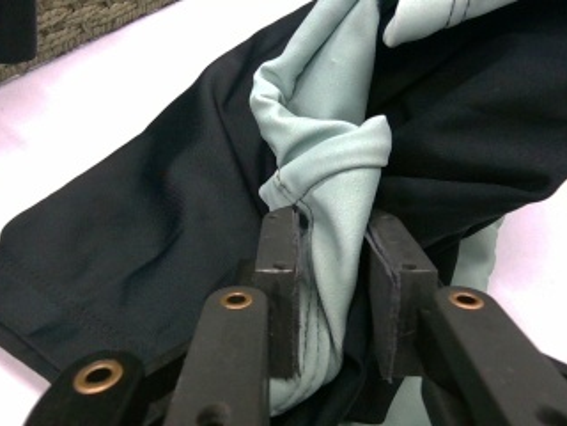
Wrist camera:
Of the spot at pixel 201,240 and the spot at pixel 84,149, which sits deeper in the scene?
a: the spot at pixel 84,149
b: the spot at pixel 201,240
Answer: a: the spot at pixel 84,149
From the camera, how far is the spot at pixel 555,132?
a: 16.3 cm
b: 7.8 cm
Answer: b: 7.8 cm
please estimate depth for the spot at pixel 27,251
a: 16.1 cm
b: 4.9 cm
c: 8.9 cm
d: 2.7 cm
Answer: a: 16.1 cm
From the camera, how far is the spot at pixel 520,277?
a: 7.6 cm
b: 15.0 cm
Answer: b: 15.0 cm
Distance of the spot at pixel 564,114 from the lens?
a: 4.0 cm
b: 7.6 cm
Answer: b: 7.6 cm
